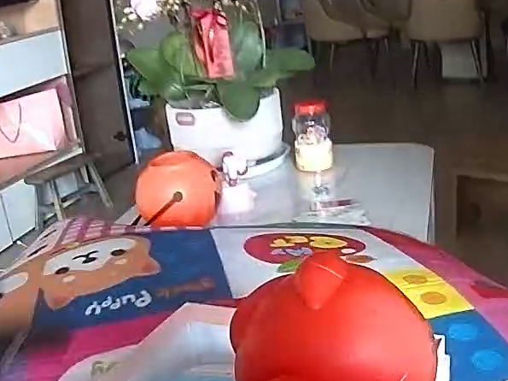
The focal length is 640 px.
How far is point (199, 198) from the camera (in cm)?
106.7
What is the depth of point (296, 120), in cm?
134.5
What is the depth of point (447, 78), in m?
4.182
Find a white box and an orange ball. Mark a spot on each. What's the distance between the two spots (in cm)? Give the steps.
White box: pixel (138, 376), depth ≈ 41.6 cm
Orange ball: pixel (177, 188), depth ≈ 105.5 cm
Difference across the image ≈ 22.7 cm
Depth difference = 105.5 - 41.6 = 63.9 cm
Distance = √(difference across the image² + depth difference²) = √(22.7² + 63.9²) = 67.8 cm
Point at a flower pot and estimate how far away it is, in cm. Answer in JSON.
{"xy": [215, 111], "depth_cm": 129.5}
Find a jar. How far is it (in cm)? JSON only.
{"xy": [313, 137], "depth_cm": 134.4}
